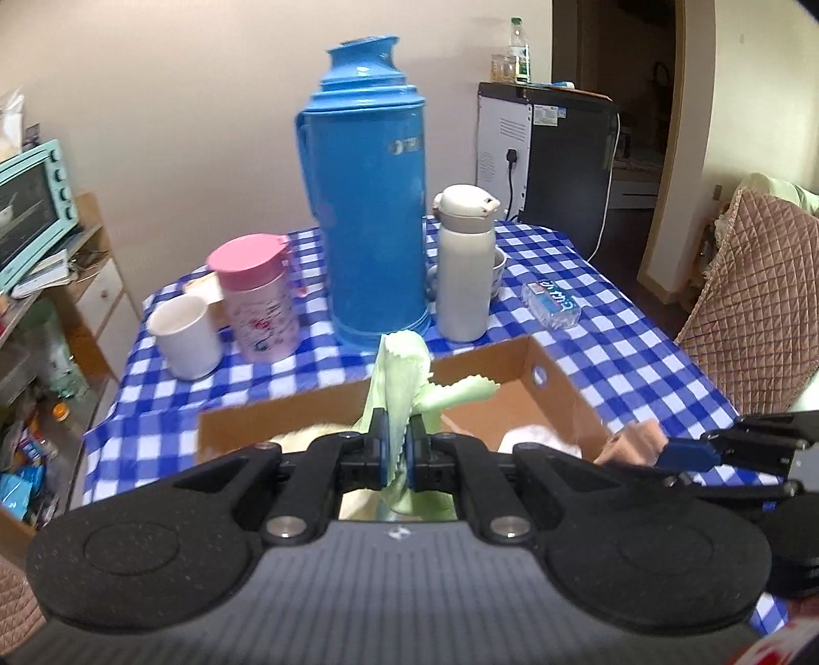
For my lab report, what is the width of the white flask at [465, 208]? (Unit: millimetres) A rough figure will do.
Answer: 63
Taking depth into account, what's the distance between the white mug at [189, 342] and the white flask at [465, 208]? (Unit: millimetres) A rough figure will do.
Answer: 344
What is the depth value of the cardboard box at [536, 393]? (Unit: millimetres) A rough figure will do.
Answer: 384
Say which is more distant from the camera: the light green cloth at [402, 389] or the white flask at [465, 208].
Answer: white flask
